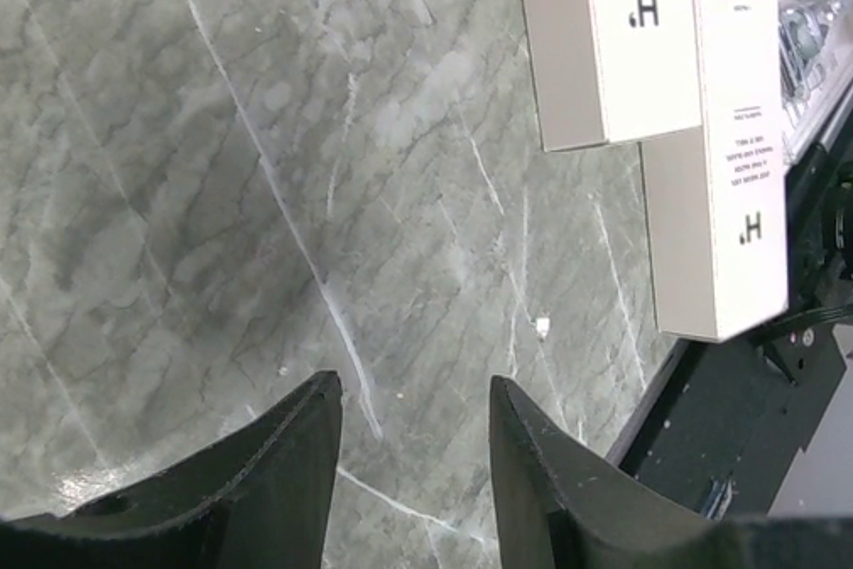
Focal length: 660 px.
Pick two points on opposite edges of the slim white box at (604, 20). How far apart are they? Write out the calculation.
True size ≈ 6.3 cm
Opposite edges: (527, 26), (692, 14)
Size in pixels = √((692 − 527)² + (26 − 14)²) = 165 px
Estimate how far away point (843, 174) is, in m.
0.369
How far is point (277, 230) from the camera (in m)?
0.201
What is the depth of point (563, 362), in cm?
27.5
